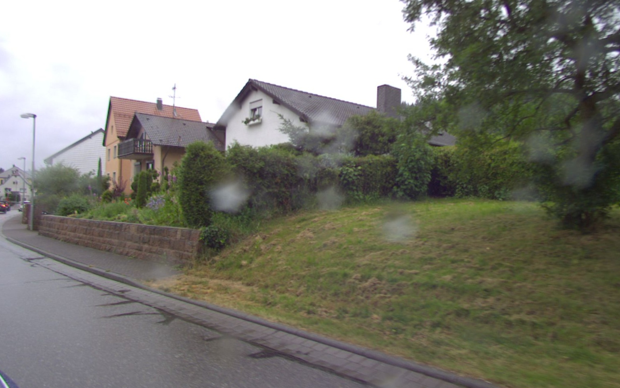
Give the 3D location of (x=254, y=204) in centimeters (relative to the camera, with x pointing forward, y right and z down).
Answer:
(1035, -140, 27)

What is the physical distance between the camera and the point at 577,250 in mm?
5519

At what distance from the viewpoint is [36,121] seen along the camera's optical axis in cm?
2385

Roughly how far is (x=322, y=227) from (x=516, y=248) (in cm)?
431

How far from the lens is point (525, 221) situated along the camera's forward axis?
7244 millimetres

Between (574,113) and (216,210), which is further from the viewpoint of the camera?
(216,210)

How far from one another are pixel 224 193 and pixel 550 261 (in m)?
6.92

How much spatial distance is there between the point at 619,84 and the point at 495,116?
1936mm

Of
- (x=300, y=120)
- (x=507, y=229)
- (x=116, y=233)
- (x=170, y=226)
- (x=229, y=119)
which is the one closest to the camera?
(x=507, y=229)

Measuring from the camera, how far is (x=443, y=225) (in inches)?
303

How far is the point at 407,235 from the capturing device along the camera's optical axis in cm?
747

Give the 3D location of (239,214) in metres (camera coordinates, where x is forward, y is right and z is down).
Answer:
(10.06, -1.73, 0.48)

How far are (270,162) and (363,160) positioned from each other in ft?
12.2

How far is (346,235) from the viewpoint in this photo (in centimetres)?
837

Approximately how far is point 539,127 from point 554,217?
2521mm

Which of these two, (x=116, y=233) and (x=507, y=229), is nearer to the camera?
(x=507, y=229)

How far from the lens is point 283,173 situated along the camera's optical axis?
417 inches

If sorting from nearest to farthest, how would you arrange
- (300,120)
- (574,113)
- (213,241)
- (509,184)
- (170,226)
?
(574,113), (213,241), (170,226), (509,184), (300,120)

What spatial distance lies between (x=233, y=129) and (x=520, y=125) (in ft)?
61.2

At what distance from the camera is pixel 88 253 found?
12553 millimetres

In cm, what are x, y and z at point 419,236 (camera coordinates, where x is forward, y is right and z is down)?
(737, 204, 77)

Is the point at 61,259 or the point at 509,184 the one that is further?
the point at 509,184

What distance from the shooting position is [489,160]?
13.7 metres
